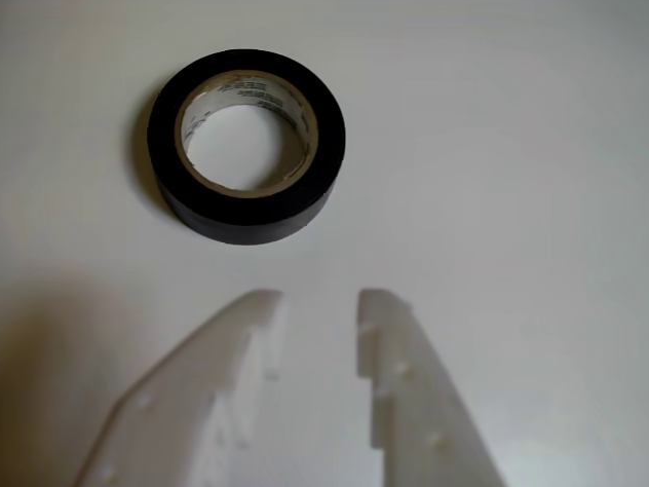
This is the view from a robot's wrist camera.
Prompt: What depth would a depth sensor at the camera report for the surface at <168, 223> in cm? Roughly is fine. Leave out the unit.
Response: 13

Prompt: How far does the camera sit from the surface at <251, 109> in cm? Roughly is fine. Leave out the unit.
Response: 15

Prompt: Where along the depth axis is the surface at <234, 71>, counting from the camera in cm? Roughly is fine. Leave out the unit.
Response: 13

Prompt: What's the camera's distance to the surface at <270, 109> in cm? Roughly is fine. Leave out the unit.
Response: 15

Prompt: Looking at this photo, what's the depth of the surface at <281, 134> in cm? Roughly is fine. Leave out the unit.
Response: 14

Prompt: Please give distance of the surface at <234, 71> from the surface at <281, 134>. Measure in cm. Roughly is fine. Leave out the unit.
Response: 4

Prompt: Please report the distance between the lens and the surface at <265, 120>. Measure in cm. Roughly is fine. Leave out the unit.
Response: 15

Prompt: Calculate the distance from the surface at <270, 109> to the surface at <168, 223>. Measure in cm. Roughly is fine. Leave out the unit.
Response: 9

